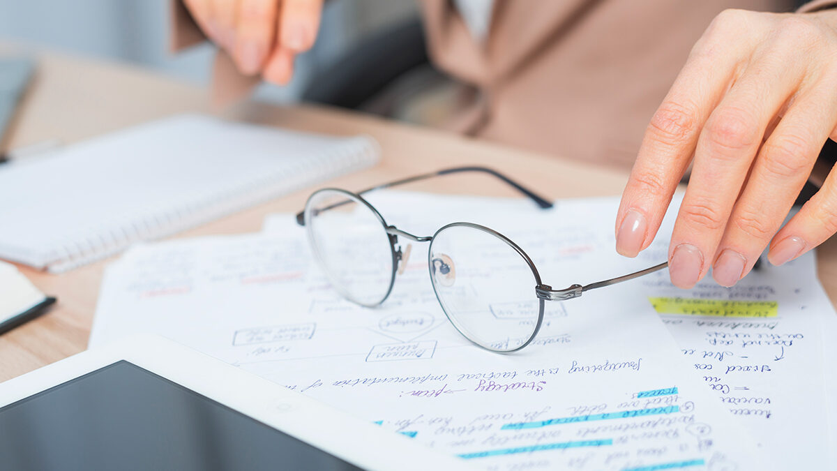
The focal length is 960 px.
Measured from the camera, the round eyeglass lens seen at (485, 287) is 14 inches away.
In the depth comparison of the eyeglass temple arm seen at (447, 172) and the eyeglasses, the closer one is the eyeglasses.
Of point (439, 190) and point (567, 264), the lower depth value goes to point (567, 264).
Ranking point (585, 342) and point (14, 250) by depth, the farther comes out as point (14, 250).
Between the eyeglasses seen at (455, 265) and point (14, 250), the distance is 8 inches.
